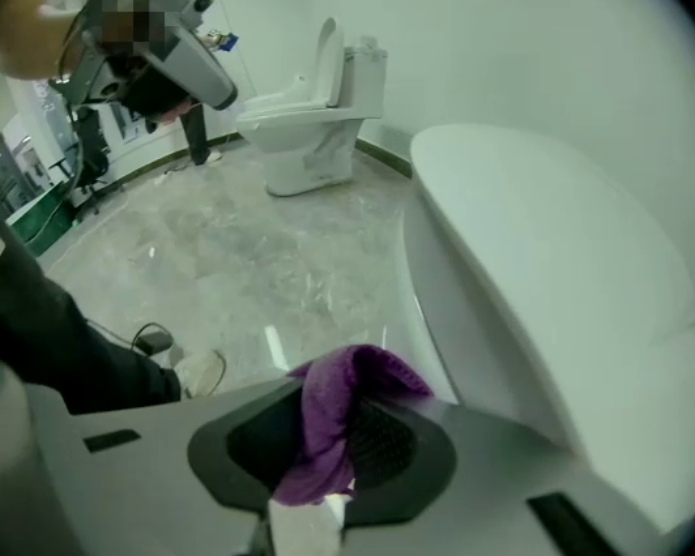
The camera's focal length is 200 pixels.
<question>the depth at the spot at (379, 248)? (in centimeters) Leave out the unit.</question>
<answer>76.8</answer>
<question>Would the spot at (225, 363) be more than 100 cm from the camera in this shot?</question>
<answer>nope</answer>
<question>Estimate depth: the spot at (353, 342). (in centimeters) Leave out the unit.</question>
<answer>53.4</answer>
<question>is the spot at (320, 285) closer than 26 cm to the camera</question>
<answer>nope</answer>
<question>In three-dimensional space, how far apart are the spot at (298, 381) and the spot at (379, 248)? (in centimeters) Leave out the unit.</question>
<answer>71.1</answer>
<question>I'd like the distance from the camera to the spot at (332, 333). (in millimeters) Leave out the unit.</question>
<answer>545</answer>
